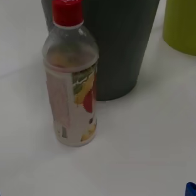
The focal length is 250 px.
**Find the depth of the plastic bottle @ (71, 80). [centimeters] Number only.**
29.5

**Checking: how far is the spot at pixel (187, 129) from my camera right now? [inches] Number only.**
16.0

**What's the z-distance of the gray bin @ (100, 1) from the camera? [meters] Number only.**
0.315

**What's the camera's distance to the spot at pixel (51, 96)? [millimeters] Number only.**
330

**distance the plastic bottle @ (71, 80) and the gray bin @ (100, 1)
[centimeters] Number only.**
10.5

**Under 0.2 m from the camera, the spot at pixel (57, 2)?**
no

